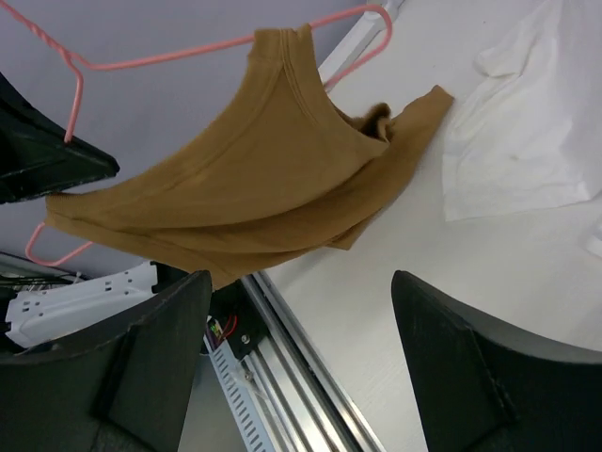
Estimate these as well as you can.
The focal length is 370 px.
- Is the ribbed fabric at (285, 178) inside 40 cm of the manipulator's finger tips?
- yes
